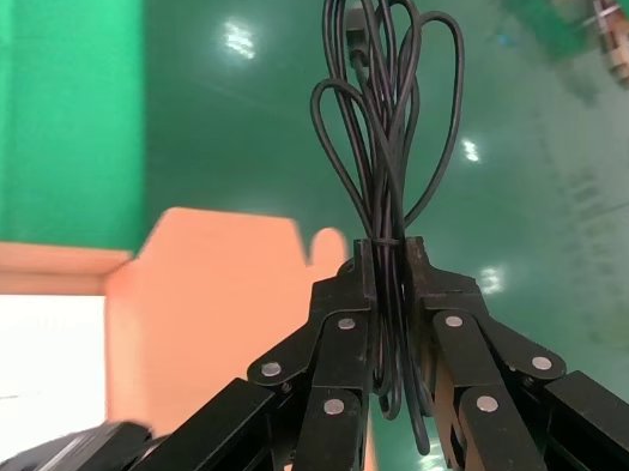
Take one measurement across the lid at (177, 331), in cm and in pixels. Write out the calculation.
Physical size ≈ 22.1 cm
Edge pixels: (106, 413), (278, 217)
Size in pixels = √((278 − 106)² + (413 − 217)²) = 261 px
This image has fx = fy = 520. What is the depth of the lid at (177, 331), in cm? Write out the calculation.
Depth = focal length × physical size / size in pixels = 520 × 22.1 / 261 = 44.0 cm
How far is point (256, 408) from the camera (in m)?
0.090
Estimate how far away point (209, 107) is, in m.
0.565
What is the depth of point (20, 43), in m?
0.438
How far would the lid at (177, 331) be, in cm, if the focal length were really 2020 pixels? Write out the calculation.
Depth = focal length × physical size / size in pixels = 2020 × 22.1 / 261 = 171.0 cm
